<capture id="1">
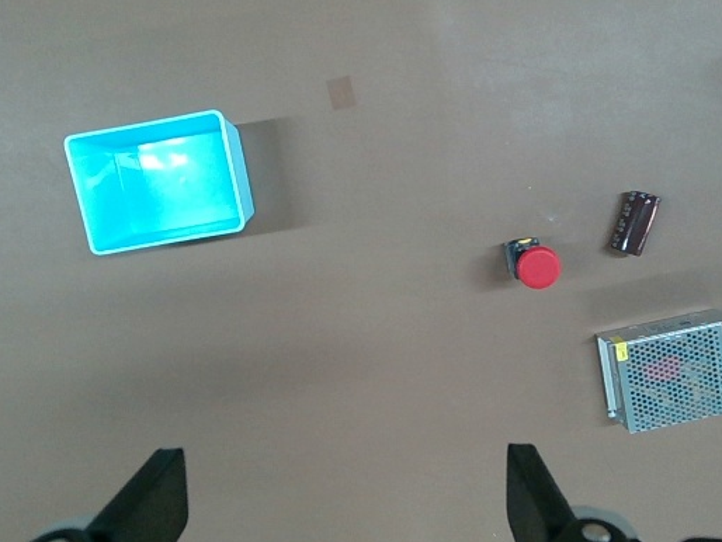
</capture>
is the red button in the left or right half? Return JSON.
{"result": "right"}

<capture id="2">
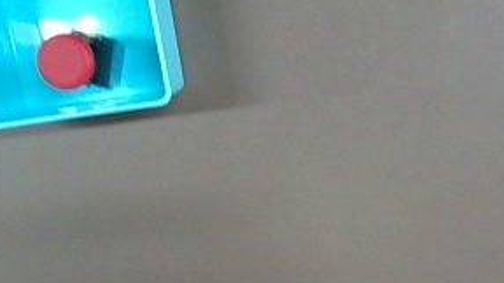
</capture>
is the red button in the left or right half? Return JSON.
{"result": "left"}

